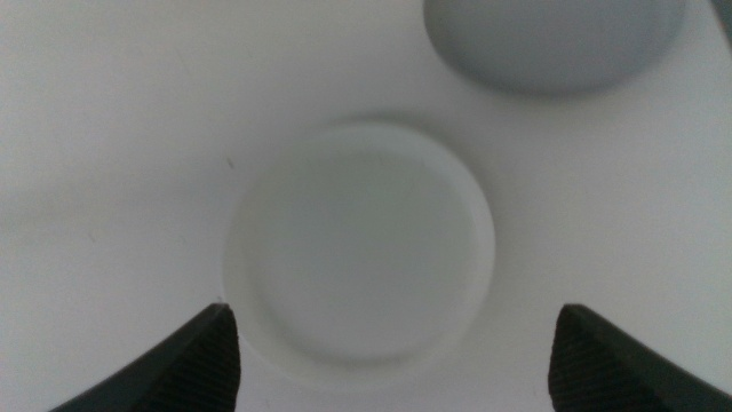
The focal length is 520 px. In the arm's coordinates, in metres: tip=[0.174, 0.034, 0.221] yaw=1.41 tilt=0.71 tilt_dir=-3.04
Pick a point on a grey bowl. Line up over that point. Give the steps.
Grey bowl: at (554, 40)
Spot straight below the gripper: (453, 370)
Offset right in the image ≈ 0.084 m
Offset up in the image ≈ 0.232 m
Image right, in the arm's axes = (cos(yaw), sin(yaw)) = (cos(1.41), sin(1.41)) = (0.160, 0.987)
Image up, in the arm's axes = (-sin(yaw), cos(yaw)) = (-0.987, 0.160)
Move = offset right × image right + offset up × image up = 0.084 × (0.160, 0.987) + 0.232 × (-0.987, 0.160) = (-0.216, 0.120) m
New position = tip + move = (0.174, 0.034) + (-0.216, 0.120) = (-0.042, 0.154) m
Length of the move = √((-0.216)² + 0.120²) = 0.247 m
Lined up before the move (within 0.02 m)? 0.247 ≥ 0.02, so no
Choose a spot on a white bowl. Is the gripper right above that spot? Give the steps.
White bowl: at (360, 242)
Spot straight below the gripper: (453, 370)
Offset right in the image ≈ -0.059 m
Offset up in the image ≈ 0.085 m
Image right, in the arm's axes = (cos(yaw), sin(yaw)) = (cos(1.41), sin(1.41)) = (0.160, 0.987)
Image up, in the arm's axes = (-sin(yaw), cos(yaw)) = (-0.987, 0.160)
Move = offset right × image right + offset up × image up = -0.059 × (0.160, 0.987) + 0.085 × (-0.987, 0.160) = (-0.093, -0.045) m
New position = tip + move = (0.174, 0.034) + (-0.093, -0.045) = (0.081, -0.011) m
Length of the move = √((-0.093)² + (-0.045)²) = 0.103 m
Lined up (within 0.02 m)? 0.103 ≥ 0.02, so no
